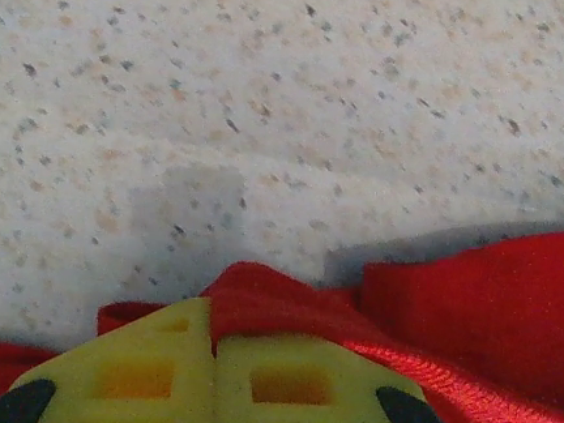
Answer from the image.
From the wrist camera view, how far is the red cloth located at column 508, row 330 from the fingertips in millimeters?
Answer:
83
